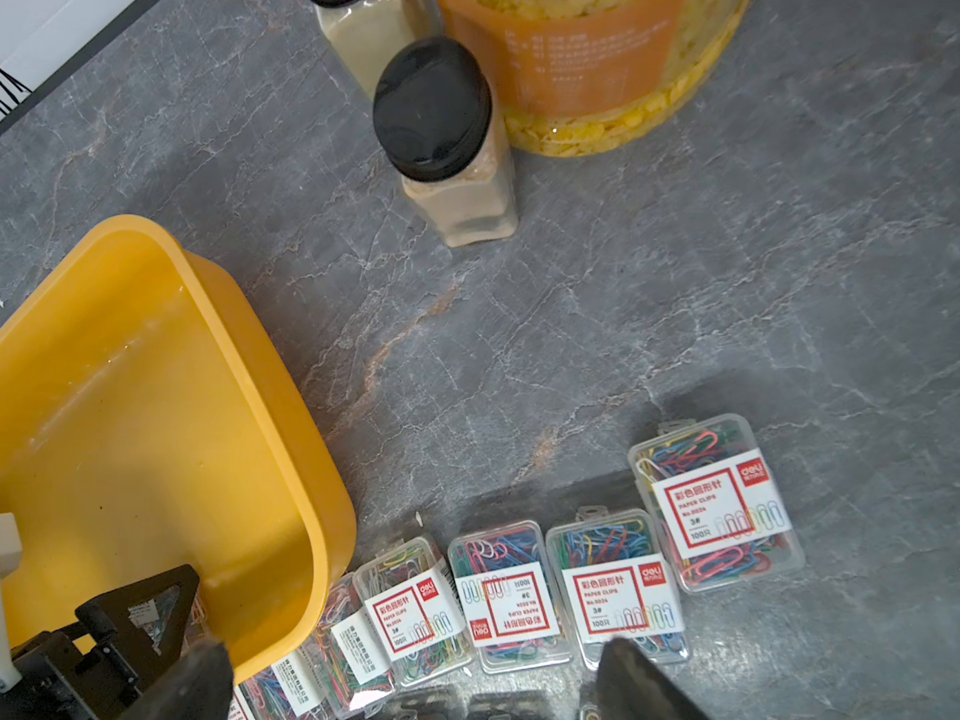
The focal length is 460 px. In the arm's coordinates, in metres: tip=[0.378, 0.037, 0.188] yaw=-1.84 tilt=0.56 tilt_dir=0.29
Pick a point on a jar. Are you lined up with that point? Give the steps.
Jar: pixel (438, 129)
Where the gripper would land: (514, 494)
Error right in the picture ≈ -0.015 m
Error up in the picture ≈ 0.140 m
Picture right, in the arm's axes = (cos(yaw), sin(yaw)) = (cos(-1.84), sin(-1.84)) = (-0.266, -0.964)
Picture up, in the arm's axes = (-sin(yaw), cos(yaw)) = (0.964, -0.266)
Move = error right × picture right + error up × picture up = -0.015 × (-0.266, -0.964) + 0.140 × (0.964, -0.266) = (0.139, -0.023) m
New position = tip + move = (0.378, 0.037) + (0.139, -0.023) = (0.517, 0.014) m
Length of the move = √(0.139² + (-0.023)²) = 0.141 m
Lined up (within 0.02 m)? 0.141 ≥ 0.02, so no
